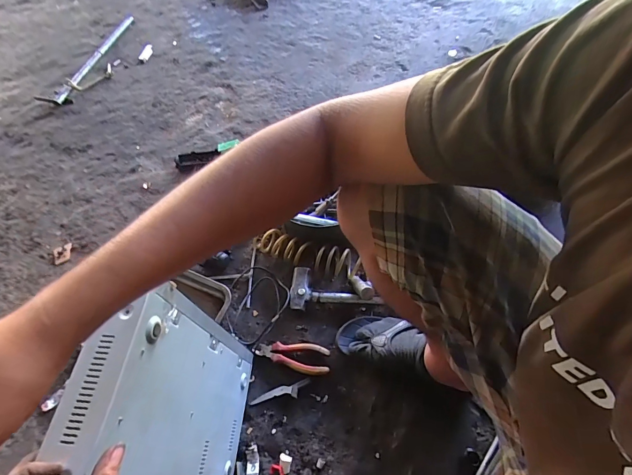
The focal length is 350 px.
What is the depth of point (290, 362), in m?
0.766
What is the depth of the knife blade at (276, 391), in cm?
74.8
